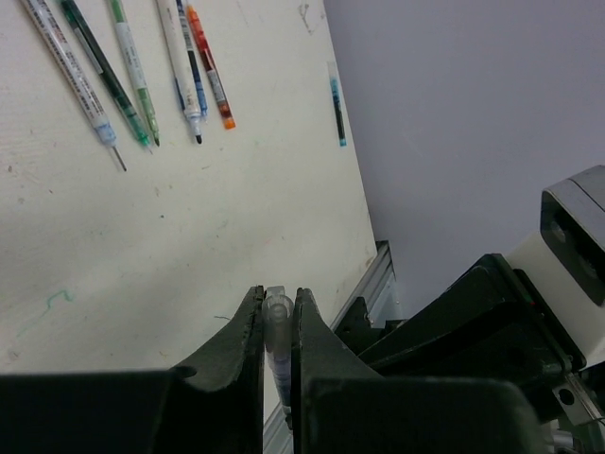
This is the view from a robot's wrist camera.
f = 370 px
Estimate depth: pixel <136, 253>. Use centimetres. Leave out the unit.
27.8
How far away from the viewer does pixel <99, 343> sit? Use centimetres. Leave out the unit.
24.7
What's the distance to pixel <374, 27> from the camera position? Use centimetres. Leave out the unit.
64.3
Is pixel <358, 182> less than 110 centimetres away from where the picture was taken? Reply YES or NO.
YES
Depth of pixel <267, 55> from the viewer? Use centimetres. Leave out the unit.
45.6
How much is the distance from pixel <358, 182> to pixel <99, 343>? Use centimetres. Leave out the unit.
53.2
